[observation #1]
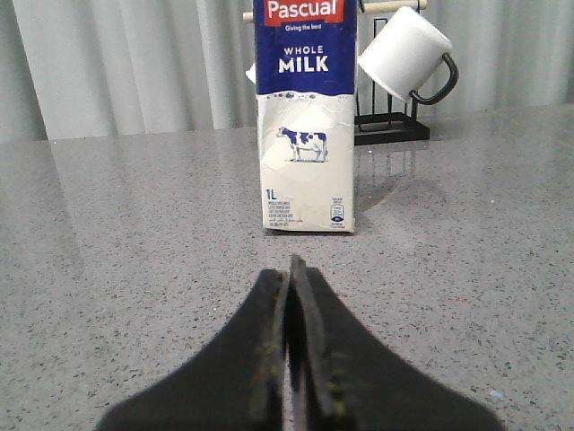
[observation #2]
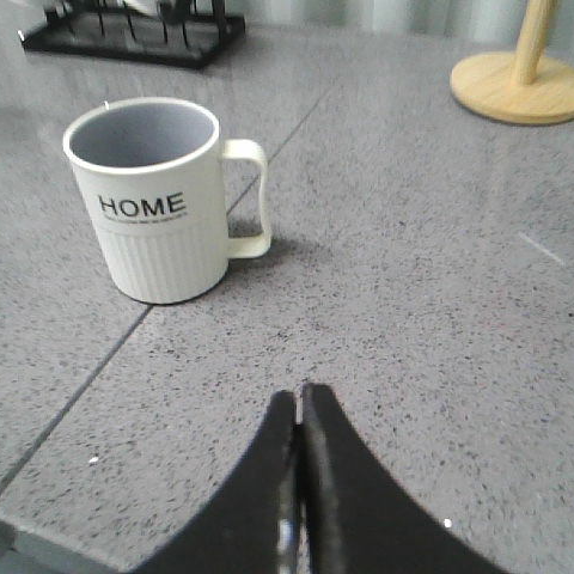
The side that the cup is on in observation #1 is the right.
